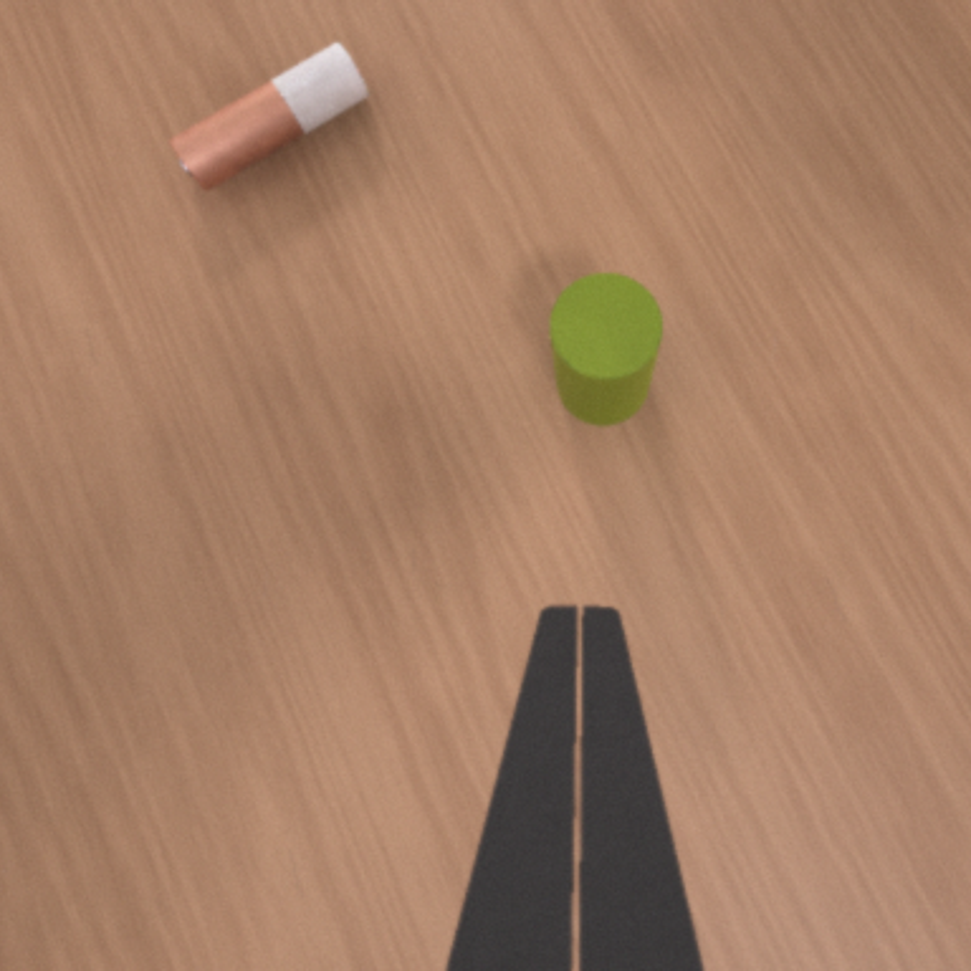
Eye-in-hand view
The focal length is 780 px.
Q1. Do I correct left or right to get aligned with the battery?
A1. Should be left.

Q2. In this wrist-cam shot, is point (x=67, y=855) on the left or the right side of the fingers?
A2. Left, no doubt.

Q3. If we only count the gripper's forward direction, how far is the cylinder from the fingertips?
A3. 11 cm in the pointing direction.

